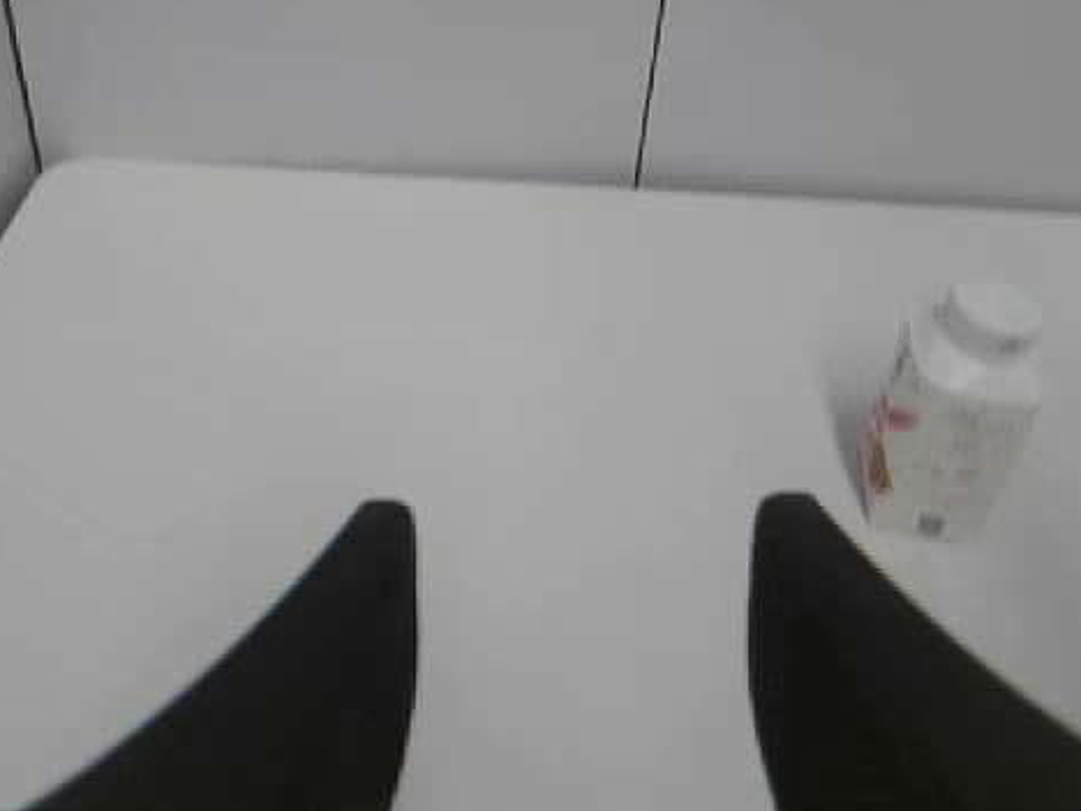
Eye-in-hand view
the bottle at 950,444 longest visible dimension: 111 mm
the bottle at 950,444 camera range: 455 mm
